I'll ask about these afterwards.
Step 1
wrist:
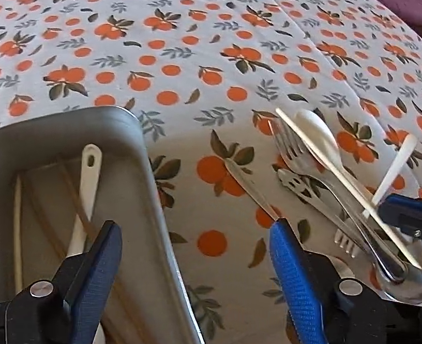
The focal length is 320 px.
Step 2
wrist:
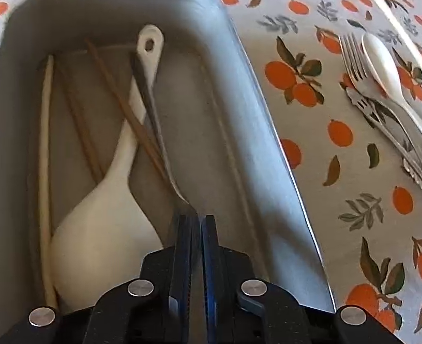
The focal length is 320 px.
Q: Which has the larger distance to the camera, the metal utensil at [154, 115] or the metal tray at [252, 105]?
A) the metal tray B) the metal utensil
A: B
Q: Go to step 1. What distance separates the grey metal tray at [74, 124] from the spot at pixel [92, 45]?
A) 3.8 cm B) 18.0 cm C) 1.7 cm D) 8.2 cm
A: B
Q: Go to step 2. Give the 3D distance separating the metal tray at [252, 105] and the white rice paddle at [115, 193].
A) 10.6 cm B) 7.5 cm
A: B
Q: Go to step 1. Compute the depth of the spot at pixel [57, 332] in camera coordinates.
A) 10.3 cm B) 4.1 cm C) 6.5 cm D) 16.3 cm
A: C
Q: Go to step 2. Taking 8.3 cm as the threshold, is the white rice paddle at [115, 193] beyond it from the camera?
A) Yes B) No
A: A
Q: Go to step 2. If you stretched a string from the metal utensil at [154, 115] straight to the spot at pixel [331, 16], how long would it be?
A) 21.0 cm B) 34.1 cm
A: A
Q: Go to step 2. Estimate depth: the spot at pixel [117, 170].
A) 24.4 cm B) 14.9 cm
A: B
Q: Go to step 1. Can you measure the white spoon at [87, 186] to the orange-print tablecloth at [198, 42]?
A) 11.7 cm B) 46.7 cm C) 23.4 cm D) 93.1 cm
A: C
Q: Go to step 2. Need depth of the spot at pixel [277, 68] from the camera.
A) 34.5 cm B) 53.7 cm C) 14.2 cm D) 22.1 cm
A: D
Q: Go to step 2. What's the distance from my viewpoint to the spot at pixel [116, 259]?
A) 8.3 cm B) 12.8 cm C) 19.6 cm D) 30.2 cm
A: B
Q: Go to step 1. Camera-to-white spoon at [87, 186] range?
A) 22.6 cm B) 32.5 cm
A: A
